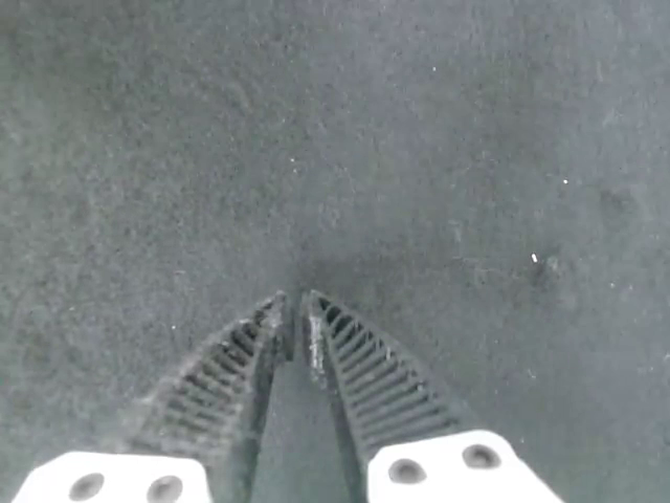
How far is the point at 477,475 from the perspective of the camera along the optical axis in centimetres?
7.4

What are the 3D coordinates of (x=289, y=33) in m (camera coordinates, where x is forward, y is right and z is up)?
(0.150, -0.012, 0.066)

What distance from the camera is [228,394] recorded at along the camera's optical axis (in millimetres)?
93

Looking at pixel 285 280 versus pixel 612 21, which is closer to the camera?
pixel 285 280

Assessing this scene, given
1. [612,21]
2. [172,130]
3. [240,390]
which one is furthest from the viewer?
[612,21]

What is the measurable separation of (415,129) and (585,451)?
0.418 feet

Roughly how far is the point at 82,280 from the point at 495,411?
0.139 m

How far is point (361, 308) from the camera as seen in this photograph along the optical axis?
154 mm

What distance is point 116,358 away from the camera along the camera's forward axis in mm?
141

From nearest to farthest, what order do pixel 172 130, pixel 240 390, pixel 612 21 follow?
pixel 240 390 < pixel 172 130 < pixel 612 21

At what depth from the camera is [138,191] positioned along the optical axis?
14.3cm

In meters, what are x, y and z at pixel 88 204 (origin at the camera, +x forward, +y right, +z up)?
(0.140, -0.070, 0.012)

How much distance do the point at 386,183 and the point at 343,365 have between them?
0.072 meters

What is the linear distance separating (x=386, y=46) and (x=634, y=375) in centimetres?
14.5

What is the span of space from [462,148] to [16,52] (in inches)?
5.42

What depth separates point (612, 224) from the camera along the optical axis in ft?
0.559

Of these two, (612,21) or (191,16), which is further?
(612,21)

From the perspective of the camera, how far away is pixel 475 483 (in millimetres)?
73

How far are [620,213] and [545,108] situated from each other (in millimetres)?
46

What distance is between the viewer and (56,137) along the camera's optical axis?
5.44 inches

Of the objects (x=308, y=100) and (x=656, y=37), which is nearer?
(x=308, y=100)

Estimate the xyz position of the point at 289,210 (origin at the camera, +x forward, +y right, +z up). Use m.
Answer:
(0.150, -0.012, 0.011)

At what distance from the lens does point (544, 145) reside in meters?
0.166
